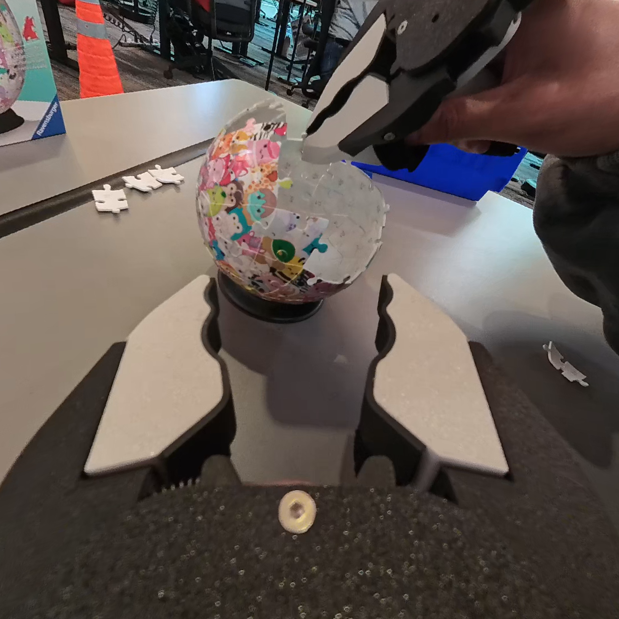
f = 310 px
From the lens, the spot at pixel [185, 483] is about 6.8cm away.
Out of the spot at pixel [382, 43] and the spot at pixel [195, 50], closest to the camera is the spot at pixel [382, 43].
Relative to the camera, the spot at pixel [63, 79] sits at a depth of 182.0cm.
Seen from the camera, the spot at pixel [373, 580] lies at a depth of 4.4cm.
